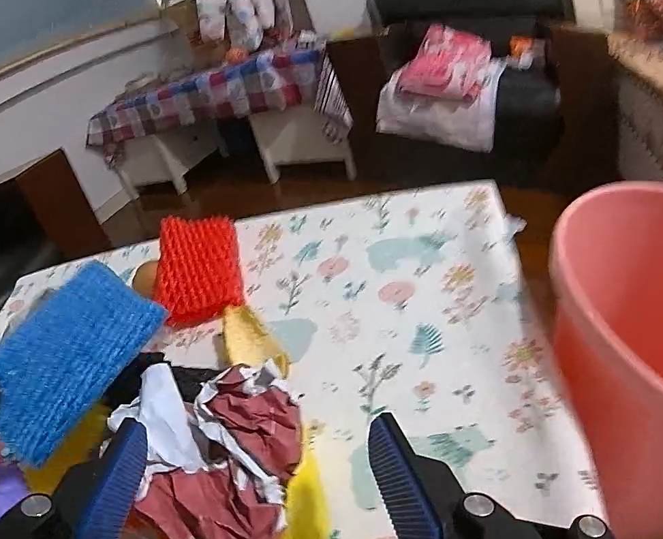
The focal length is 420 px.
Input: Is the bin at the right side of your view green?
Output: No, the bin on the right is pink, not green.
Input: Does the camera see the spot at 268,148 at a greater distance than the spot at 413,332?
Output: yes
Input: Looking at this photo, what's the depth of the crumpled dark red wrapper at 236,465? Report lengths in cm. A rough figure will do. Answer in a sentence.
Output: The crumpled dark red wrapper at 236,465 lies at roughly 13 cm from the camera.
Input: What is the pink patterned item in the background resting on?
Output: It is resting on a white cloth or bag on the black seat.
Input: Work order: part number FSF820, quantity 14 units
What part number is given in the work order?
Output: The part number in the work order is FSF820.
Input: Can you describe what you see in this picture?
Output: Between my gripper's fingers and around them is a pile of crumpled wrappers and sponge-like items on a table with a floral and animal print cloth, with a bin to the right and another cloth-covered table and a black seat in the background.
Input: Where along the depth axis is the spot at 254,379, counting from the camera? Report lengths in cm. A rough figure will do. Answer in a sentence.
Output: The picture puts the spot at 254,379 at a depth of 15 cm.
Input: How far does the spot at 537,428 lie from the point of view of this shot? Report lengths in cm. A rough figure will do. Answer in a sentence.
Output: The camera is separated from the spot at 537,428 by 17 cm.
